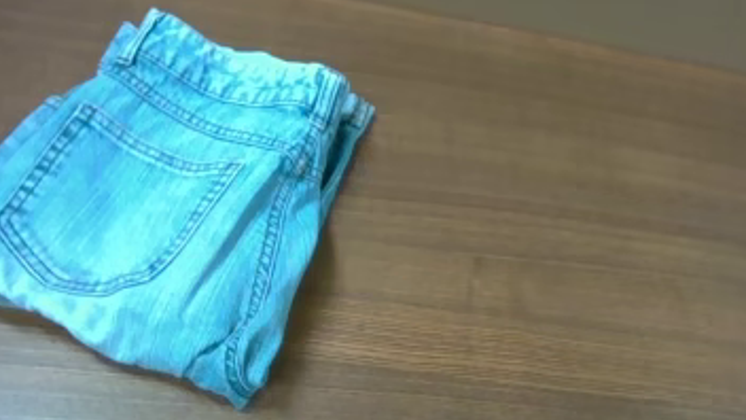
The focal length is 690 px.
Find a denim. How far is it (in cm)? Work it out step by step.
Position in the image: (128, 225)
Edges: (11, 135), (314, 249)
Apparent size = √((314 − 11)² + (249 − 135)²) = 324 px
True size ≈ 22.4 cm
Distance from the camera = focal length × true size ÷ apparent size = 690 × 22.4 ÷ 324 = 47.7 cm
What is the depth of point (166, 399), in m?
0.419
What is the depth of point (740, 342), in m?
0.520
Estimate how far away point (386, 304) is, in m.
0.481
